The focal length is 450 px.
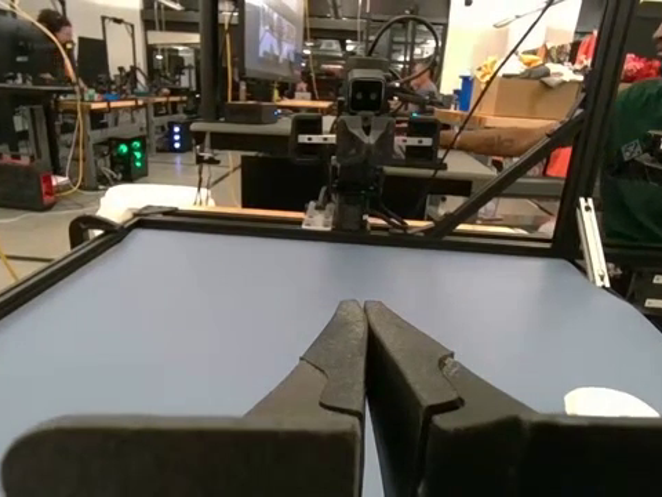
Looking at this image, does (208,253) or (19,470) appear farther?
(208,253)

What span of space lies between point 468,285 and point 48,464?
2.109 feet

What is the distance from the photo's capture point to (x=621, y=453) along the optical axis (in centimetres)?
3.5

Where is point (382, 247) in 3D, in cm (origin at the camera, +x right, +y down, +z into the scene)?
(8.9, -0.1, 77.3)

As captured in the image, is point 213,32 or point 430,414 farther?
point 213,32

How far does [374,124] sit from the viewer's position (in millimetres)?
567

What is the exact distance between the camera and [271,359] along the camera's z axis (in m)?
0.439

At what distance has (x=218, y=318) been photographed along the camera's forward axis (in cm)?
51.7

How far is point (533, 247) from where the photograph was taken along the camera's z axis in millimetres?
770

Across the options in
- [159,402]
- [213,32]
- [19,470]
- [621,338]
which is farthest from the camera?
[213,32]

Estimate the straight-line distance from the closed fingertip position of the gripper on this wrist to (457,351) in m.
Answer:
0.392

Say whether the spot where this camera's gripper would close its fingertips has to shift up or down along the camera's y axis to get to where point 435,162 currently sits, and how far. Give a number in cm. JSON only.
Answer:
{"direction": "up", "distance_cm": 13.4}

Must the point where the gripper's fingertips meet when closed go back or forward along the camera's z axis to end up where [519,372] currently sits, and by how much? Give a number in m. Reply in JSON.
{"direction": "forward", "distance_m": 0.329}

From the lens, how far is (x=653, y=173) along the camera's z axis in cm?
86.0

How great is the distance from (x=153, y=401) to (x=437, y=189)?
957 mm

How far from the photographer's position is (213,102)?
118.2 cm

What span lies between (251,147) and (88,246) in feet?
1.983

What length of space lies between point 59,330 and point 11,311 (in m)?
0.090

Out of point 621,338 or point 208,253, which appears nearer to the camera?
point 621,338

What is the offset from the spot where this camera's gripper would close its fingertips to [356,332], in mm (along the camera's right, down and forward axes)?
(-3, -4, -22)

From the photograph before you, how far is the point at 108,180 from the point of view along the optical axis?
4594 mm

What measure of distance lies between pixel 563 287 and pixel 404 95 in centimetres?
35.3

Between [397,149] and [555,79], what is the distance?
1950 mm

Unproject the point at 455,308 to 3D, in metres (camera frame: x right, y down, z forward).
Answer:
(0.158, 0.076, 0.569)

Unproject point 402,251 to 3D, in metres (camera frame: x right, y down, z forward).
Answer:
(0.120, 0.006, 0.762)

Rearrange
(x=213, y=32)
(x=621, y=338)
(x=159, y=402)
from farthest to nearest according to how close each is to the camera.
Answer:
(x=213, y=32)
(x=621, y=338)
(x=159, y=402)

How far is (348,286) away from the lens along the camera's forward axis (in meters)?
0.617
